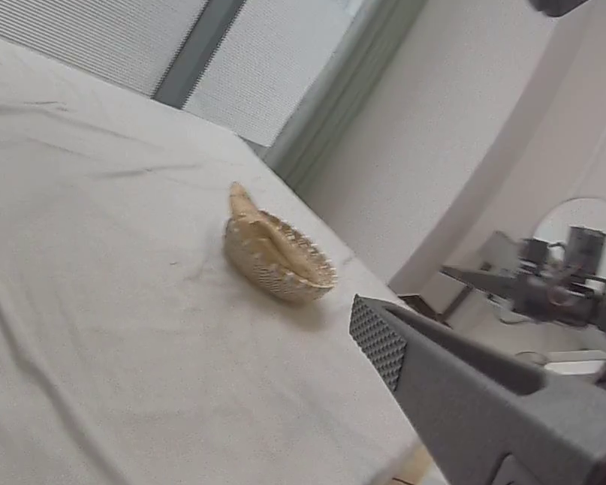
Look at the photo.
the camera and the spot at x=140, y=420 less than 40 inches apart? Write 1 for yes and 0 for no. 1
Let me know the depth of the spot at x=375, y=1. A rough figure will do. Close to 73 inches.
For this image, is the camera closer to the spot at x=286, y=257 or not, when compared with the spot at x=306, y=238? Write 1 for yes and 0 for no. 1
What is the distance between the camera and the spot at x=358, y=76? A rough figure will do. 84 inches from the camera.
